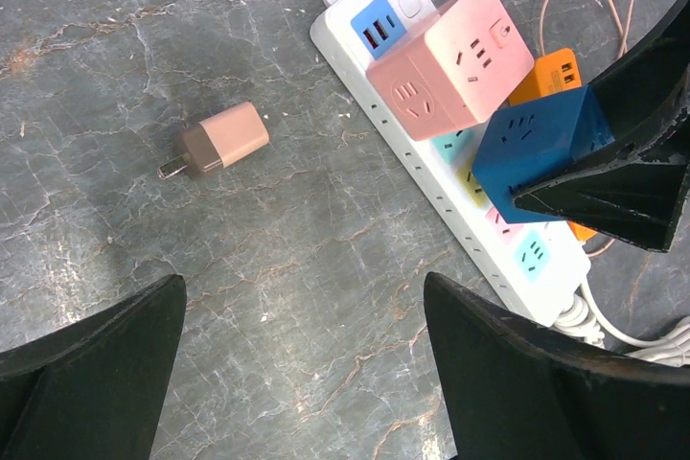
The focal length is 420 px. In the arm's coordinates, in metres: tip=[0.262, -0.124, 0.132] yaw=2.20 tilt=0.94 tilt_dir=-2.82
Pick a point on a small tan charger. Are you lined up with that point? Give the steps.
Small tan charger: at (229, 134)
Going straight down, the gripper lands at: (230, 260)
Gap right in the image ≈ -0.009 m
Gap up in the image ≈ 0.069 m
Image right, in the arm's axes = (cos(yaw), sin(yaw)) = (cos(2.20), sin(2.20)) = (-0.589, 0.808)
Image up, in the arm's axes = (-sin(yaw), cos(yaw)) = (-0.808, -0.589)
Move = gap right × image right + gap up × image up = -0.009 × (-0.589, 0.808) + 0.069 × (-0.808, -0.589) = (-0.050, -0.048) m
Goal = tip + move = (0.262, -0.124) + (-0.050, -0.048) = (0.212, -0.172) m
Distance to move = √((-0.050)² + (-0.048)²) = 0.069 m
Lined up (within 0.02 m)? 0.069 ≥ 0.02, so no
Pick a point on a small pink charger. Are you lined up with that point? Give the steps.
Small pink charger: at (447, 76)
Going straight down, the gripper lands at: (230, 260)
Gap right in the image ≈ 0.097 m
Gap up in the image ≈ 0.099 m
Image right, in the arm's axes = (cos(yaw), sin(yaw)) = (cos(2.20), sin(2.20)) = (-0.589, 0.808)
Image up, in the arm's axes = (-sin(yaw), cos(yaw)) = (-0.808, -0.589)
Move = gap right × image right + gap up × image up = 0.097 × (-0.589, 0.808) + 0.099 × (-0.808, -0.589) = (-0.137, 0.020) m
Goal = tip + move = (0.262, -0.124) + (-0.137, 0.020) = (0.125, -0.104) m
Distance to move = √((-0.137)² + 0.020²) = 0.138 m
Lined up (within 0.02 m)? 0.138 ≥ 0.02, so no
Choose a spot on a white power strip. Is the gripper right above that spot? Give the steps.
White power strip: at (531, 261)
Going straight down, the gripper lands at: (230, 260)
Gap right in the image ≈ 0.235 m
Gap up in the image ≈ -0.007 m
Image right, in the arm's axes = (cos(yaw), sin(yaw)) = (cos(2.20), sin(2.20)) = (-0.589, 0.808)
Image up, in the arm's axes = (-sin(yaw), cos(yaw)) = (-0.808, -0.589)
Move = gap right × image right + gap up × image up = 0.235 × (-0.589, 0.808) + (-0.007) × (-0.808, -0.589) = (-0.133, 0.194) m
Goal = tip + move = (0.262, -0.124) + (-0.133, 0.194) = (0.129, 0.070) m
Distance to move = √((-0.133)² + 0.194²) = 0.235 m
Lined up (within 0.02 m)? 0.235 ≥ 0.02, so no
